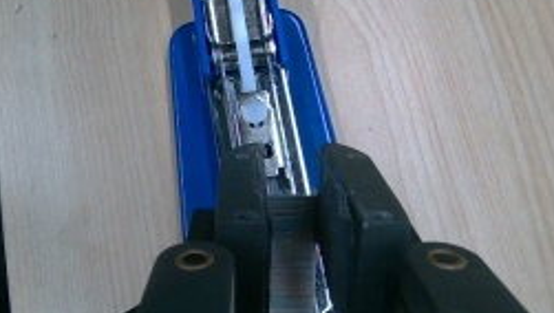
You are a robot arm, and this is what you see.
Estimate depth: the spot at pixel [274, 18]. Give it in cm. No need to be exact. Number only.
14
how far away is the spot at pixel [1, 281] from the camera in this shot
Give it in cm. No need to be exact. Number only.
23
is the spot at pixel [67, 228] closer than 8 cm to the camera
No
